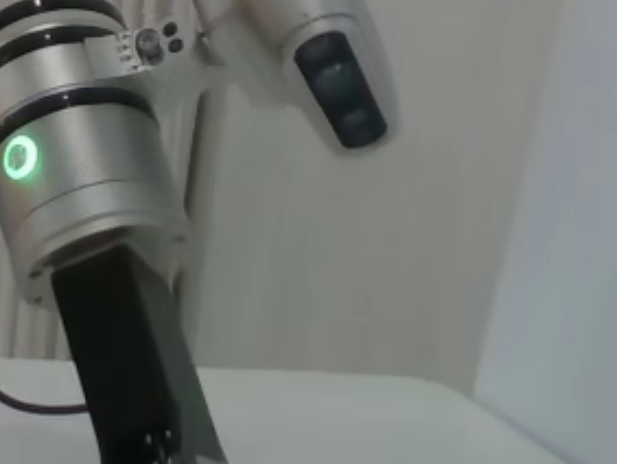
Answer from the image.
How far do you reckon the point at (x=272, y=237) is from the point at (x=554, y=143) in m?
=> roughly 0.48 m
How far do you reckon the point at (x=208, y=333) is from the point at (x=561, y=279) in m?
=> roughly 0.67 m
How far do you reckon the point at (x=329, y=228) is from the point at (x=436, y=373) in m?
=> roughly 0.24 m
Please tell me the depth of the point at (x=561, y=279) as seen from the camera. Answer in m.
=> roughly 0.82 m
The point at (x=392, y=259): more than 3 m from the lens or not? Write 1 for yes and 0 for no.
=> 0
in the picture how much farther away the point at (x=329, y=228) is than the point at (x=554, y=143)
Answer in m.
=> roughly 0.31 m
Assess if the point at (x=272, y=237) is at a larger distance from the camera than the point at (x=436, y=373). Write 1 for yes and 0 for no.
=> 1
